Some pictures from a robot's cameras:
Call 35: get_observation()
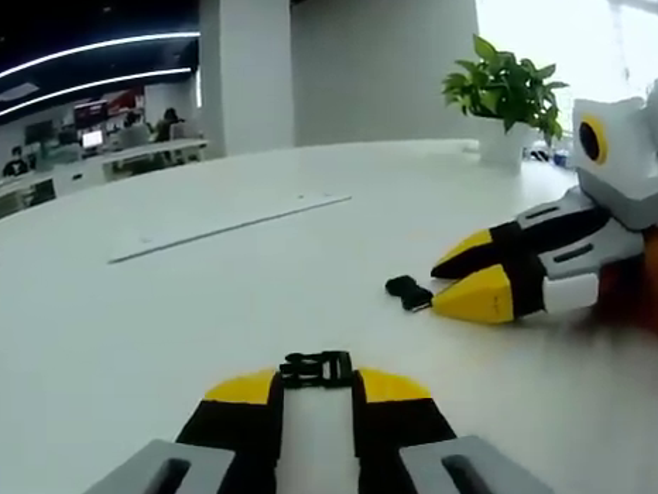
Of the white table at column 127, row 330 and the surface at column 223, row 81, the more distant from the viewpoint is the surface at column 223, row 81.
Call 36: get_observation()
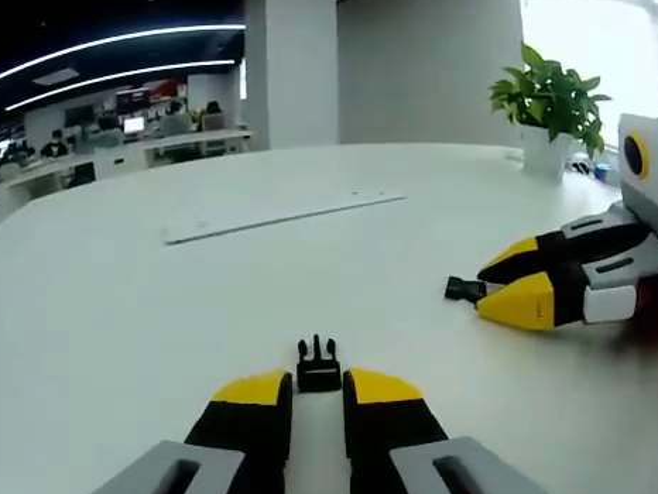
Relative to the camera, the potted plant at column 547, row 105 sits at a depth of 53cm.
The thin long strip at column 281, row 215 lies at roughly 33cm from the camera.
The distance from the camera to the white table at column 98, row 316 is 16cm.
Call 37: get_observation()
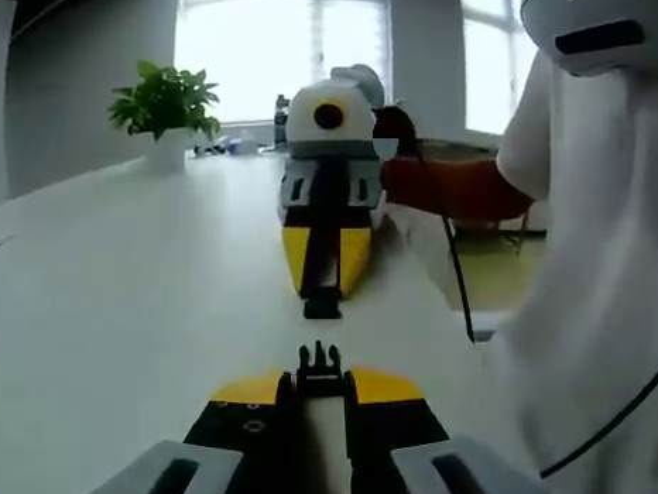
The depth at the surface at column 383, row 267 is 24cm.
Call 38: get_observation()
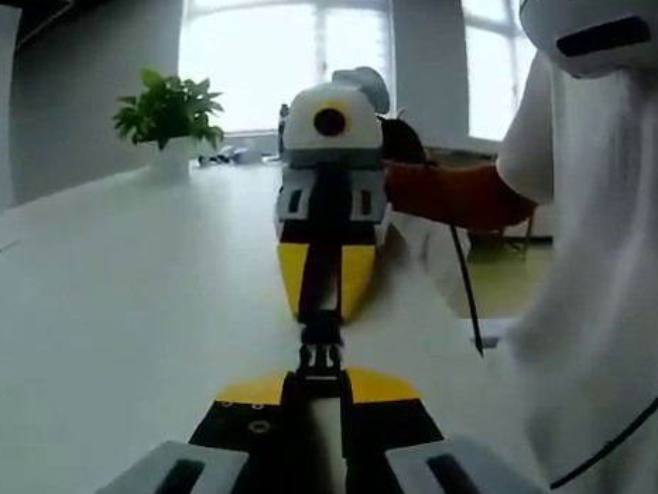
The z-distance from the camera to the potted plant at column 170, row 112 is 73cm.
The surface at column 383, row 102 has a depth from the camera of 23cm.
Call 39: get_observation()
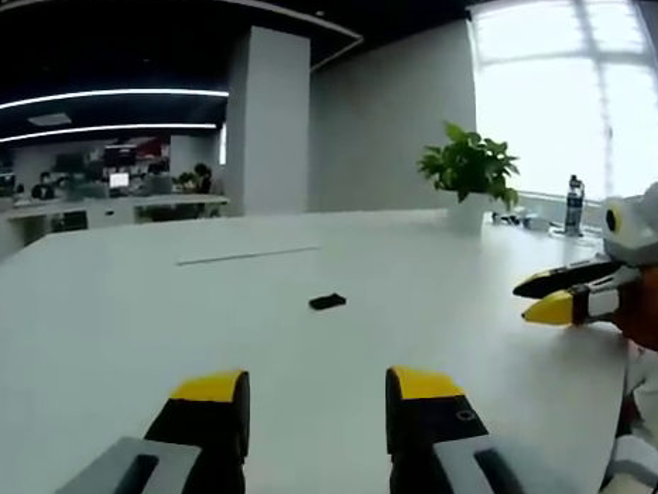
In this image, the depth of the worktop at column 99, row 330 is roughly 21cm.
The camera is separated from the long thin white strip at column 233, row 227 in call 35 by 30cm.
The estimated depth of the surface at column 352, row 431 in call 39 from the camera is 15cm.
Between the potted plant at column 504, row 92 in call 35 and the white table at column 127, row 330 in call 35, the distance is 84cm.
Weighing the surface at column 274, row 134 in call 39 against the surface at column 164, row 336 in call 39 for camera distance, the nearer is the surface at column 164, row 336 in call 39.
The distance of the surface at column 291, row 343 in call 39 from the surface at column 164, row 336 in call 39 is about 11cm.
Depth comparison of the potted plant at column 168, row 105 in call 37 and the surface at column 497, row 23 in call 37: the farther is the surface at column 497, row 23 in call 37.
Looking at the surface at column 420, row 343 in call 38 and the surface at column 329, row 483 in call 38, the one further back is the surface at column 420, row 343 in call 38.
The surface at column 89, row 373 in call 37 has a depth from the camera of 10cm.
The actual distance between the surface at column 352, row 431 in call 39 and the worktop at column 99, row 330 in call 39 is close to 23cm.
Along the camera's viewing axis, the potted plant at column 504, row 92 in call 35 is 59cm out.
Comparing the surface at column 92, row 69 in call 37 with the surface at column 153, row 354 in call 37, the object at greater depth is the surface at column 92, row 69 in call 37.
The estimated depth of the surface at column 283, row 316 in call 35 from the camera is 17cm.
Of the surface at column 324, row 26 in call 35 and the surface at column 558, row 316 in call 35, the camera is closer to the surface at column 558, row 316 in call 35.
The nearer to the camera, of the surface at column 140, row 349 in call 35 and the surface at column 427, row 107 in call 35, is the surface at column 140, row 349 in call 35.
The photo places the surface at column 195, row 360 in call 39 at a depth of 20cm.
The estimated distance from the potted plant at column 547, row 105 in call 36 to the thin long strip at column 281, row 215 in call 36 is 71cm.
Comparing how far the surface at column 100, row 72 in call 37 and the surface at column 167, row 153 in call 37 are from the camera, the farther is the surface at column 100, row 72 in call 37.
